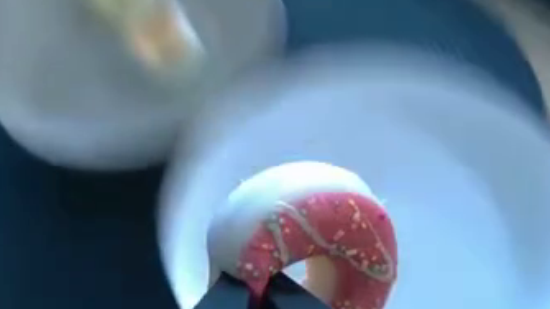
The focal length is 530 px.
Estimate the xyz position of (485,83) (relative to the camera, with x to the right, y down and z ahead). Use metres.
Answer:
(0.118, -0.040, 0.324)

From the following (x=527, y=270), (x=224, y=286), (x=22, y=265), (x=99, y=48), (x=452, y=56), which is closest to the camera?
(x=224, y=286)

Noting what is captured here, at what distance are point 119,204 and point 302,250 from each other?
8.77 inches

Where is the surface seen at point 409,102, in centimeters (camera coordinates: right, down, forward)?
(7.3, -2.8, 30.9)

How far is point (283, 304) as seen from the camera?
0.086 metres

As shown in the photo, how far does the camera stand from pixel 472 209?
27.8cm

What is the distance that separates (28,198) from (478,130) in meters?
0.259

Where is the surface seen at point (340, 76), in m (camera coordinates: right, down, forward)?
(0.036, -0.043, 0.313)

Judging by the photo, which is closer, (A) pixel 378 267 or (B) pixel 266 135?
(A) pixel 378 267

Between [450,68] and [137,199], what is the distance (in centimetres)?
20.0

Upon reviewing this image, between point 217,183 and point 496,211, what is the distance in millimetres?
142

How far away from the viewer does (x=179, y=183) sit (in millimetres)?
277

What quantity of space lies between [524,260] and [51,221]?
0.251 meters

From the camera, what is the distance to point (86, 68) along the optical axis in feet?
1.181

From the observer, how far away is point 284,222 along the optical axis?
10.1 centimetres

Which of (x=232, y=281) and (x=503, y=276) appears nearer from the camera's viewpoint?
(x=232, y=281)

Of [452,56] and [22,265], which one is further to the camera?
[452,56]

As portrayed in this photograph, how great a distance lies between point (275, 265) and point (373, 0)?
307 mm

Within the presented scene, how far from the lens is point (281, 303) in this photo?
8.7cm

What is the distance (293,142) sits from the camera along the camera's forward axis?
0.312m

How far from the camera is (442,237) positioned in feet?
0.891

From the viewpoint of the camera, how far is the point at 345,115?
319mm

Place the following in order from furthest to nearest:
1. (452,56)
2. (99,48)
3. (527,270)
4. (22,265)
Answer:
1. (99,48)
2. (452,56)
3. (22,265)
4. (527,270)
